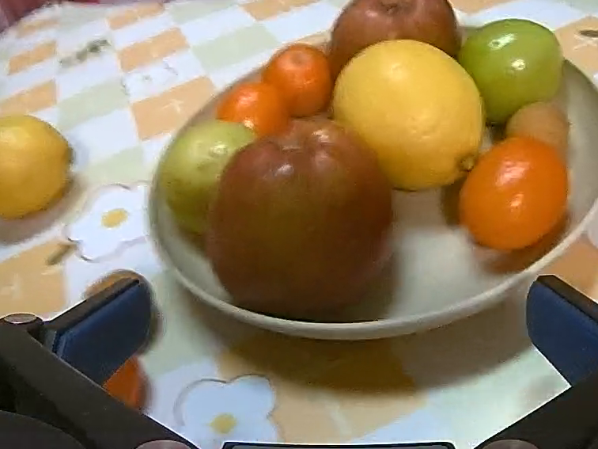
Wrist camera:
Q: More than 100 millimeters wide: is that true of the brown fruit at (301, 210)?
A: No.
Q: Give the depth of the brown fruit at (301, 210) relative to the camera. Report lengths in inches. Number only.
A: 6.7
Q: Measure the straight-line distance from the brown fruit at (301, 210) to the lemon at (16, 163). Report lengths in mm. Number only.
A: 179
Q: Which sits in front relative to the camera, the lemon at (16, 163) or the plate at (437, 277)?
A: plate
